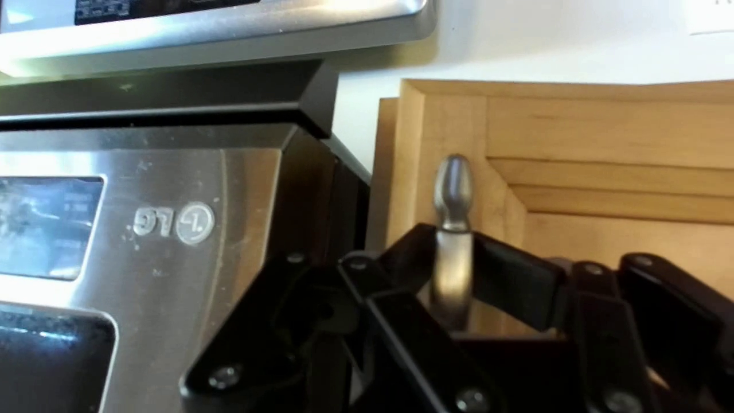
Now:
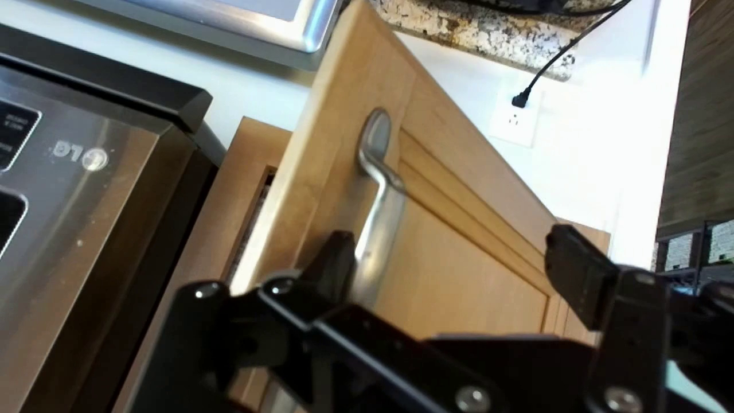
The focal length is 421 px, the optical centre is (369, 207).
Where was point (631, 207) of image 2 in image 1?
out of view
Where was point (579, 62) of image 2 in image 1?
out of view
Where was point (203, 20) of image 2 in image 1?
[283, 29]
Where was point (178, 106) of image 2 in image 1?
[296, 94]
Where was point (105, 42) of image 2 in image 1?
hidden
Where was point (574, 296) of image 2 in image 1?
on the gripper
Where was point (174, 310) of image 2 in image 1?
on the gripper
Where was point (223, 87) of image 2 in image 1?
hidden
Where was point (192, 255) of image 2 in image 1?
hidden
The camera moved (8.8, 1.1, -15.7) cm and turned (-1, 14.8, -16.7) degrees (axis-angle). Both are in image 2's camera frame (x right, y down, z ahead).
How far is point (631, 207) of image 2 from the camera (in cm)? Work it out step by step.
In image 1: out of view, so can't triangulate
Depth ≈ 71.1 cm
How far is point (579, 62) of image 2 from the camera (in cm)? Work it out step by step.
In image 1: out of view, so can't triangulate
Depth ≈ 77.8 cm
